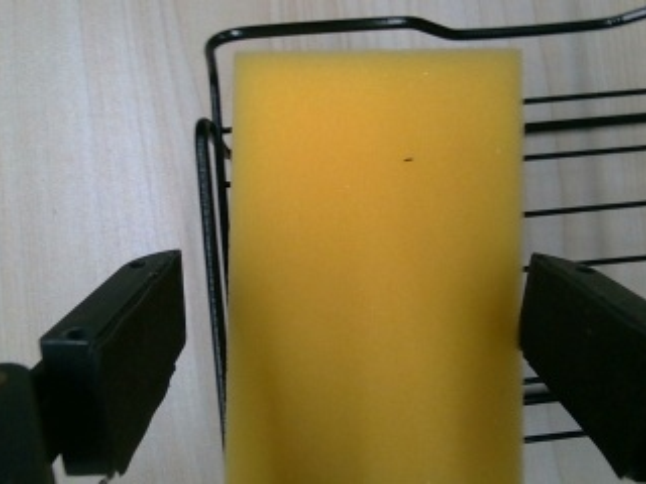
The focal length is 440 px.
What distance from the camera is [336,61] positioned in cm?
10.6

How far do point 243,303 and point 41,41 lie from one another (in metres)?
0.15

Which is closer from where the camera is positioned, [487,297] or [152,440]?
[487,297]

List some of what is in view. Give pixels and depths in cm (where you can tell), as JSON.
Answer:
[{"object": "rack wire", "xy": [210, 251]}, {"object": "sponge", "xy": [376, 263], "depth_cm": 10.4}]

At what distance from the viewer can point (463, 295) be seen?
10.5 centimetres

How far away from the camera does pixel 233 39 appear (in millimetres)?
172

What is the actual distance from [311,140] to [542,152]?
0.12 m

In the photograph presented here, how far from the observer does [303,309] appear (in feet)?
0.34

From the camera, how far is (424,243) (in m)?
0.10

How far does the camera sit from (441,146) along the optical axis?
4.13 inches

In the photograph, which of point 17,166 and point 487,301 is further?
point 17,166

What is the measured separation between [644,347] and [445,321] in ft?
0.15

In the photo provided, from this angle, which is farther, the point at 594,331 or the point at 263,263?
the point at 263,263

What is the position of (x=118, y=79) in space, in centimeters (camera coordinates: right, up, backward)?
(-8.1, 6.5, -17.1)

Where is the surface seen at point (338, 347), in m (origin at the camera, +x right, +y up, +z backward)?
(0.003, -0.025, -0.103)

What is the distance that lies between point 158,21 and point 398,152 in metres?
0.13

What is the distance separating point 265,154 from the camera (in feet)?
0.34

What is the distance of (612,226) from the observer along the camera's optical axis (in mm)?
178
